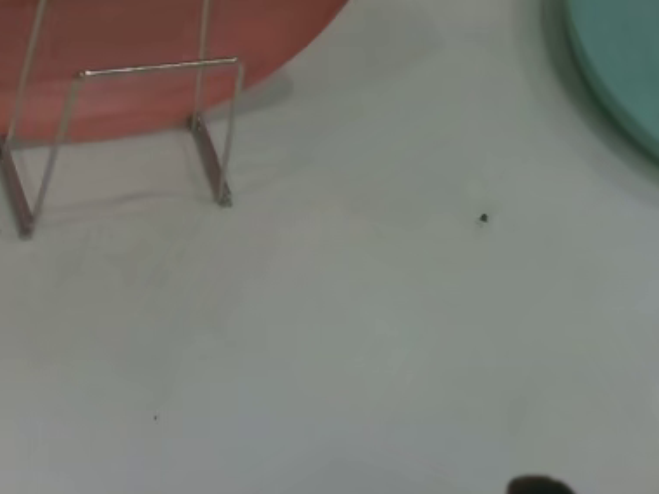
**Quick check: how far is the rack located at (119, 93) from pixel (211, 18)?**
~5.0 cm

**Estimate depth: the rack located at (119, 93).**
~45.0 cm

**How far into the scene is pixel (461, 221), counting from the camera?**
~49.5 cm

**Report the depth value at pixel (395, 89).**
~51.7 cm

